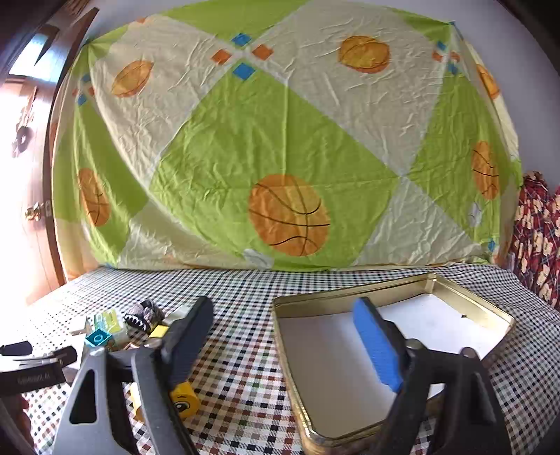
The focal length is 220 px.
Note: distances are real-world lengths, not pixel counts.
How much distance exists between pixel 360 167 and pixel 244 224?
0.832ft

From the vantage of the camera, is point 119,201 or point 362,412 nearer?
point 362,412

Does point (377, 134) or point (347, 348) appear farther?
point (377, 134)

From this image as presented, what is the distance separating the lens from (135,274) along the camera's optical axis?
1.468 feet

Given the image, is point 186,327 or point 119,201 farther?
point 119,201

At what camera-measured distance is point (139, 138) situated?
38.4cm

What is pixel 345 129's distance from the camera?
38.1 cm

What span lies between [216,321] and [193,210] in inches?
9.27

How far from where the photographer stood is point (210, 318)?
0.319 feet

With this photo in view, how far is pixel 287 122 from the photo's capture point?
0.381 metres

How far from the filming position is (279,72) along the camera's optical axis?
1.189 feet

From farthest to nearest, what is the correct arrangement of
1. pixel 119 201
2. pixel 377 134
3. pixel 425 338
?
pixel 119 201
pixel 377 134
pixel 425 338

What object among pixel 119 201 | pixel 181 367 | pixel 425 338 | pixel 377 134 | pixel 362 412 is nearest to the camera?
pixel 181 367

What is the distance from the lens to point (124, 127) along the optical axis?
14.79 inches

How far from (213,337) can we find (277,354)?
0.298 feet

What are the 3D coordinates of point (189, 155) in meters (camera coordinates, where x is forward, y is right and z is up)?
(0.395, -0.183, 0.148)

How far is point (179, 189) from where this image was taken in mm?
411

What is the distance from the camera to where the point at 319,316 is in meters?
0.285

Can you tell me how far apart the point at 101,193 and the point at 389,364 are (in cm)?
63.3

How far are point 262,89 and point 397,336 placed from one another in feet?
1.468

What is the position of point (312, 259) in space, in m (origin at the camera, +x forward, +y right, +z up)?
(0.434, 0.065, -0.064)

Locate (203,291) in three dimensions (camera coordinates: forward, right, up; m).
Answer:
(0.382, -0.147, -0.121)

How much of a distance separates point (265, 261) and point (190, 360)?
1.284ft
